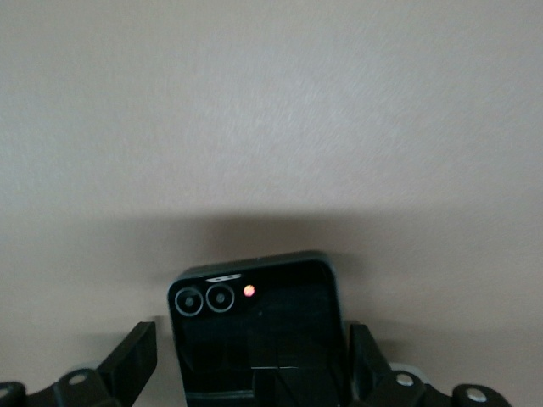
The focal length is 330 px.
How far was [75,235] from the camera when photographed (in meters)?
0.15

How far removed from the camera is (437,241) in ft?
0.46

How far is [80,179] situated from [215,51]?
8.3cm

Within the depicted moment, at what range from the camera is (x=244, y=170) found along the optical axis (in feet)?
0.47

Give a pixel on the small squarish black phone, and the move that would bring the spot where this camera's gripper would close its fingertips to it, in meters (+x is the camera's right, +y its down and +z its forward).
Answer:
(254, 331), offset (0.003, -0.012, -0.031)

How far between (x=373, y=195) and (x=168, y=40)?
0.366ft

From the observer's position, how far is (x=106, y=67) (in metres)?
0.14

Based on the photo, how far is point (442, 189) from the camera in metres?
0.14

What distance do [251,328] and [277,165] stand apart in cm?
6.9

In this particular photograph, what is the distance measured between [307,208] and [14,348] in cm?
15.3

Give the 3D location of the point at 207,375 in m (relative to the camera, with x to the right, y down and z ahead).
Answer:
(-0.027, 0.069, 0.135)

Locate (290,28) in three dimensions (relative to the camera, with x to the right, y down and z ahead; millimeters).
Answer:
(7, -76, 139)

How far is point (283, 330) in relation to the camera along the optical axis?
0.435ft

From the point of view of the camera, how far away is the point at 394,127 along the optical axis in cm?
13.9

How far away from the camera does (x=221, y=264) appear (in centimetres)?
14.5
